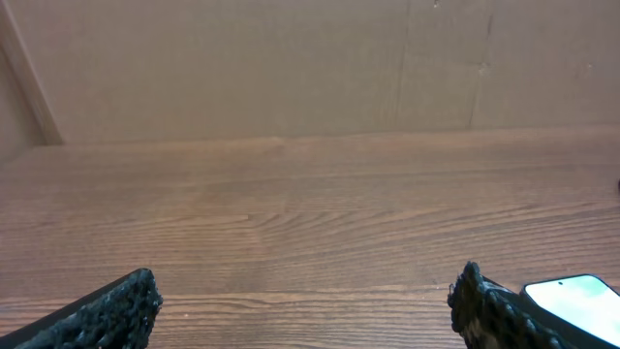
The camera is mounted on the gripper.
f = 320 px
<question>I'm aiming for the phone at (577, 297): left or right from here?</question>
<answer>Right</answer>
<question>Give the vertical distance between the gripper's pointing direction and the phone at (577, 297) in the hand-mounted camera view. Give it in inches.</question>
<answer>5.6in down</answer>
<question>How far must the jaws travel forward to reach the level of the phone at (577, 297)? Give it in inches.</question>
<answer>About 5.0in</answer>
